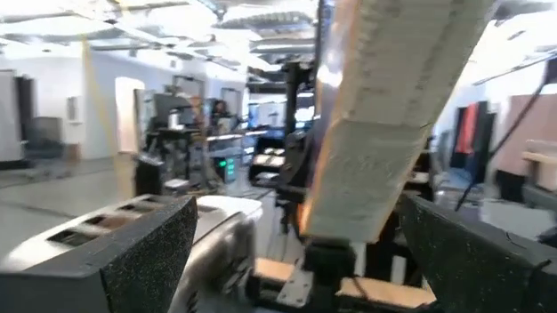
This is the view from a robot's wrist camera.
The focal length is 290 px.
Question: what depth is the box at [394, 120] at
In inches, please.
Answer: 5 inches.

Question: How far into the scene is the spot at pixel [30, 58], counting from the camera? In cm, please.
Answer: 491 centimetres.

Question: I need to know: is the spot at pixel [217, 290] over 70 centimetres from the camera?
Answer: No.

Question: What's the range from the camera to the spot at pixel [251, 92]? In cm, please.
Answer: 507 centimetres.

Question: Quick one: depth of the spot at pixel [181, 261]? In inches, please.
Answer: 4 inches.

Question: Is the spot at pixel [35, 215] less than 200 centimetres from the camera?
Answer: No.

